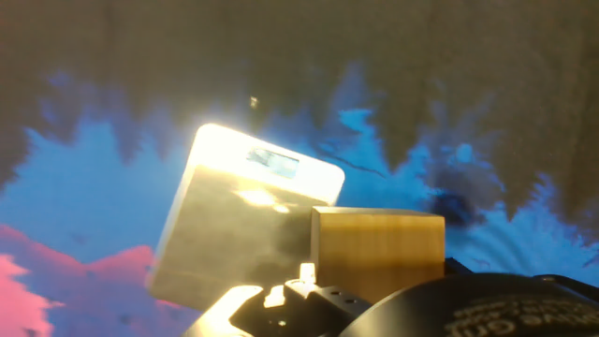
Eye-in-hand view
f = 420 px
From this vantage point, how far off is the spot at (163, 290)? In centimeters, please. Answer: Somewhere near 30 centimeters.
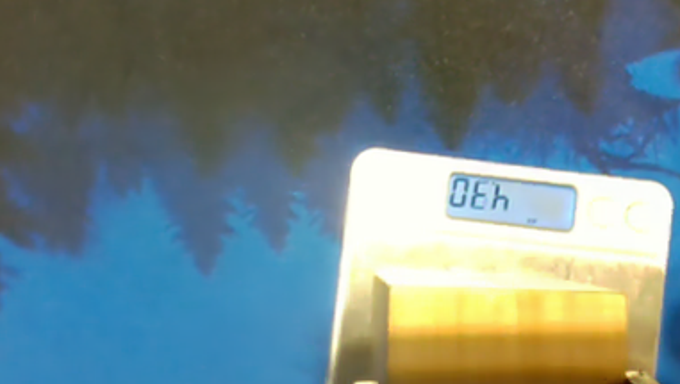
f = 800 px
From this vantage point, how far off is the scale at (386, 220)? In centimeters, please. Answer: Somewhere near 26 centimeters.
